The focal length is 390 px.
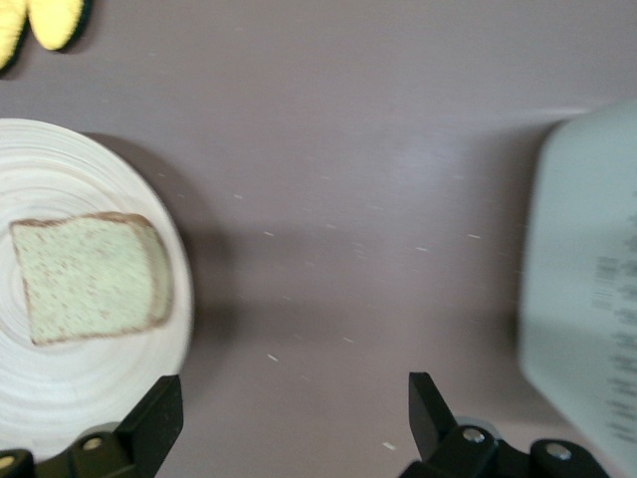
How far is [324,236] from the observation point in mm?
352

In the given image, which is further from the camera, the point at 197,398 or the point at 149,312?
the point at 197,398

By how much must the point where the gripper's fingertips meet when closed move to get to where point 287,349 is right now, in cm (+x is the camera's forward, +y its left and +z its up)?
(20.1, 2.1, -4.3)

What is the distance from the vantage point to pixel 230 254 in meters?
0.360

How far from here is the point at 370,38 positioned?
332 mm

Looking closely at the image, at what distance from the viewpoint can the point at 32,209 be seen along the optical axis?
35.9 cm

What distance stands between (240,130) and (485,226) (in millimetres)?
235

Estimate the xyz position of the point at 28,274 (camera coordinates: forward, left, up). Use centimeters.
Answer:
(34.8, 26.7, -3.1)

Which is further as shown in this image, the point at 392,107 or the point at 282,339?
the point at 282,339

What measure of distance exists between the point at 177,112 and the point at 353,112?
6.31 inches

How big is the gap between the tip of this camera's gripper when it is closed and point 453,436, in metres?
0.076

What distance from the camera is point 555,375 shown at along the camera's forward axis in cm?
27.8

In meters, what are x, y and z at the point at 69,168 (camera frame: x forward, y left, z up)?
(0.336, 0.222, 0.063)

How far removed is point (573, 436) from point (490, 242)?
0.200 m

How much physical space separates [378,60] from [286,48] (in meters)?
0.082

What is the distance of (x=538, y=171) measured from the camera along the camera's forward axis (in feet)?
1.055

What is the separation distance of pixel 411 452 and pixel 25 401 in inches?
15.20

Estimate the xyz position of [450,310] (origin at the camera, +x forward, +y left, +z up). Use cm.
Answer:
(35.1, -11.8, -6.4)

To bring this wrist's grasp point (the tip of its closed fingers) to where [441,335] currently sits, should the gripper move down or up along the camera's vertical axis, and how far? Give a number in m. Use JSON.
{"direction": "down", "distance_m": 0.027}

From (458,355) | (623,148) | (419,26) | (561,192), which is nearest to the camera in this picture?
(623,148)

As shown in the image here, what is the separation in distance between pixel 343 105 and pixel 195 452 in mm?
364

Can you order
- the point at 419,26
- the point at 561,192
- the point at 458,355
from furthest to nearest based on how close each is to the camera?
1. the point at 458,355
2. the point at 419,26
3. the point at 561,192

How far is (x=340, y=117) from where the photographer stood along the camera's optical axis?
0.340 metres

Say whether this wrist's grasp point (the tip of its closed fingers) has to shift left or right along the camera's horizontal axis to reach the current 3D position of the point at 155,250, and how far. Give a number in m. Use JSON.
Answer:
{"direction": "left", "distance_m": 0.132}

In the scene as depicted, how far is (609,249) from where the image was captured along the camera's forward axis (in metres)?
0.225

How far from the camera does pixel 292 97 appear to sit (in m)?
0.341

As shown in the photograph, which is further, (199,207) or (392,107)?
(199,207)
